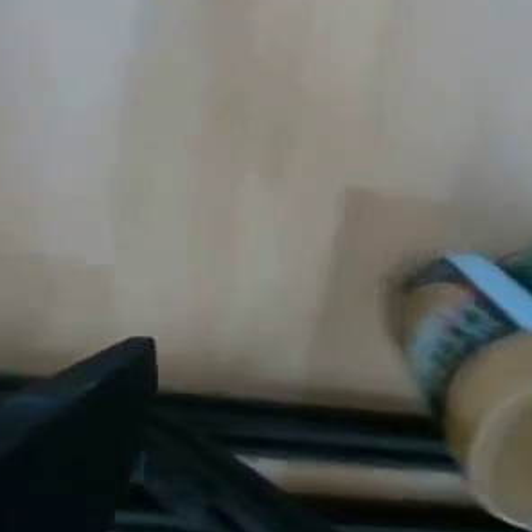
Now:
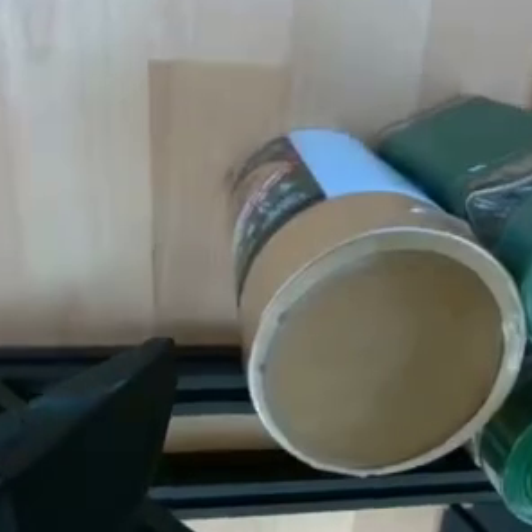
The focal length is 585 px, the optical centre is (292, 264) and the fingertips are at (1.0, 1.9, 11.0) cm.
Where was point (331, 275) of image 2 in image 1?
out of view
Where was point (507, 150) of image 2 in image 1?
out of view
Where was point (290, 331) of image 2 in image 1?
[511, 444]
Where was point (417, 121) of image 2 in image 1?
out of view
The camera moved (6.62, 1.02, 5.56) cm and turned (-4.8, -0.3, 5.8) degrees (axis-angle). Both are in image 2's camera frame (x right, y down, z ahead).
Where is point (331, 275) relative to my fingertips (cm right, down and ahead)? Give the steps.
In image 1: out of view, so can't triangulate
Depth ≈ 10.8 cm
Right of the camera = (x - centre x) × depth / focal length = (331 - 292) × 10.8 / 585 = 0.7 cm
Down from the camera = (y - centre y) × depth / focal length = (275 - 264) × 10.8 / 585 = 0.2 cm
Offset = (right, down, depth) - fingertips = (0.7, 0.2, 10.8) - (1.0, 1.9, 11.0) = (-0.3, -1.7, -0.2) cm
Between the fingers? maybe
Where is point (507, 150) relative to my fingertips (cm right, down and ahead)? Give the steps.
In image 1: out of view, so can't triangulate
Depth ≈ 14.4 cm
Right of the camera = (x - centre x) × depth / focal length = (507 - 292) × 14.4 / 585 = 5.3 cm
Down from the camera = (y - centre y) × depth / focal length = (150 - 264) × 14.4 / 585 = -2.8 cm
Offset = (right, down, depth) - fingertips = (5.3, -2.8, 14.4) - (1.0, 1.9, 11.0) = (4.3, -4.7, 3.4) cm
Between the fingers? no
